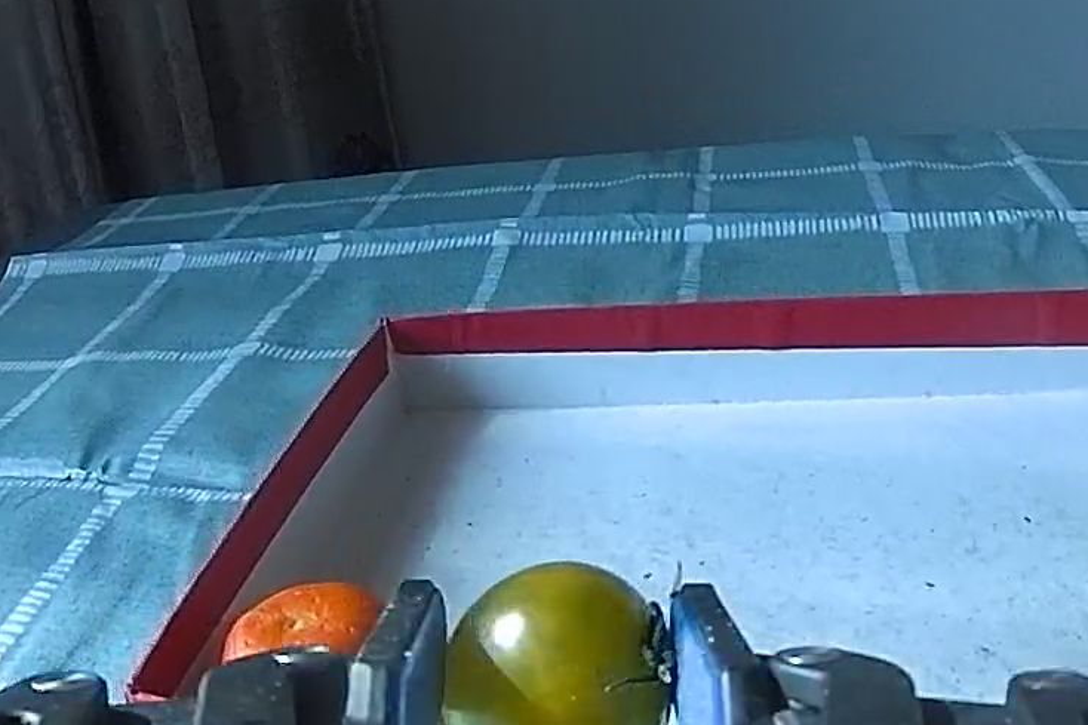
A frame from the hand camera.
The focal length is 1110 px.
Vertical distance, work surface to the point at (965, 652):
0.000 m
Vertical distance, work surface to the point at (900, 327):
0.025 m
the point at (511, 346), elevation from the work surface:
0.023 m
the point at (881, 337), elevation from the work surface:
0.022 m
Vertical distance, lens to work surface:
0.179 m
